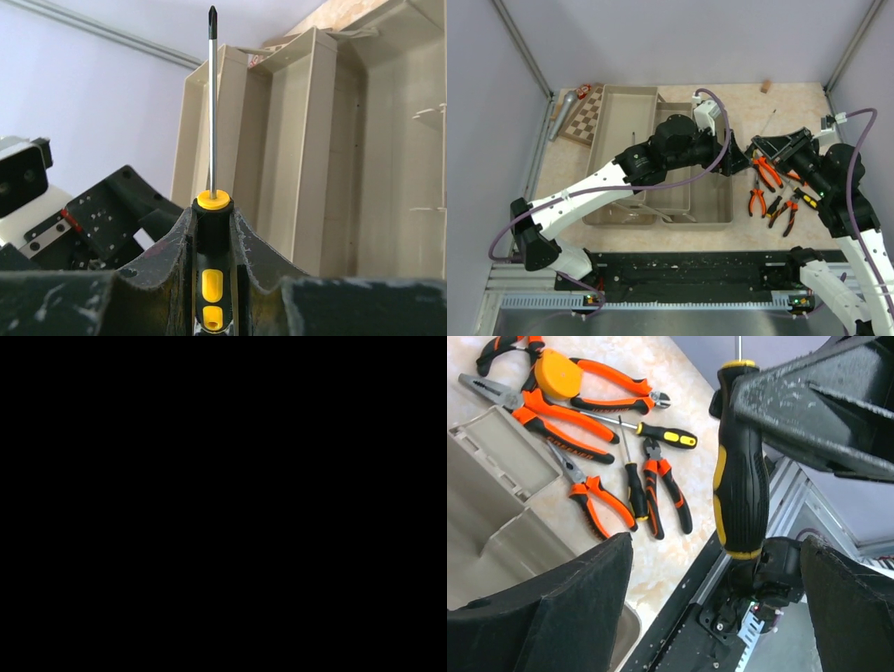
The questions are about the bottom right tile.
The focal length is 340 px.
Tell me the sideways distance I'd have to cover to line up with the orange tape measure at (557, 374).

left by 20.5 centimeters

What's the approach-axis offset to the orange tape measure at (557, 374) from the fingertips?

32.4 centimeters

